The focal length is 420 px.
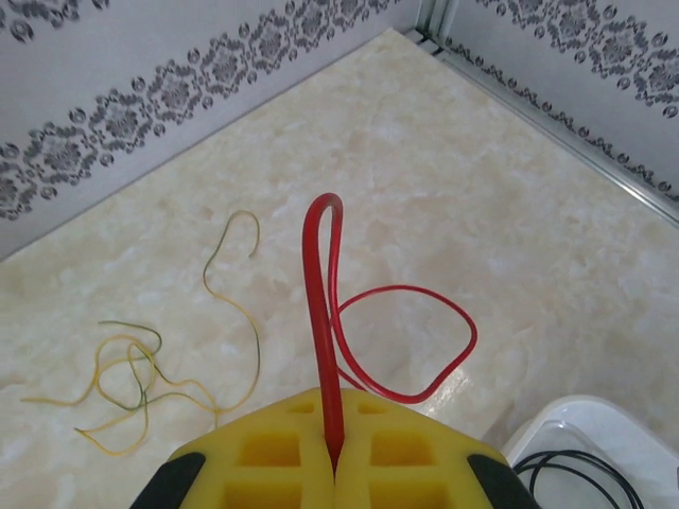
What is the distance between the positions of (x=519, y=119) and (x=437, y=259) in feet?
0.76

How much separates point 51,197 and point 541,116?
592 millimetres

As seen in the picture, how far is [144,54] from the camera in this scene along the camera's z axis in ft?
1.18

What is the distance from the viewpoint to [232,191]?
44.5cm

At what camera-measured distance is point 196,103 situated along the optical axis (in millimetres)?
435

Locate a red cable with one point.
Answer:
(324, 278)

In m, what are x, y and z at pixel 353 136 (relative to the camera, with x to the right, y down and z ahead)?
(0.025, -0.142, 0.488)

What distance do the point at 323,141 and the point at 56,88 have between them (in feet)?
0.85

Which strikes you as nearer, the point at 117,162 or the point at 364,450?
the point at 364,450

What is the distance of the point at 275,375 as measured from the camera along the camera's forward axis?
0.36 meters

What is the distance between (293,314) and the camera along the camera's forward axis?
387mm

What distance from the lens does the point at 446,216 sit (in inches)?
17.46

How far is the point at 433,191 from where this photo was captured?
0.46 m

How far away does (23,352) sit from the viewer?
14.17 inches

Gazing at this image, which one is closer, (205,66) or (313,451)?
(313,451)

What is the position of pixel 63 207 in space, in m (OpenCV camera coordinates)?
(-0.265, -0.050, 0.406)

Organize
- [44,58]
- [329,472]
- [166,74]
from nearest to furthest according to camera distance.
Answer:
1. [329,472]
2. [44,58]
3. [166,74]

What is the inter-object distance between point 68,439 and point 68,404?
27mm
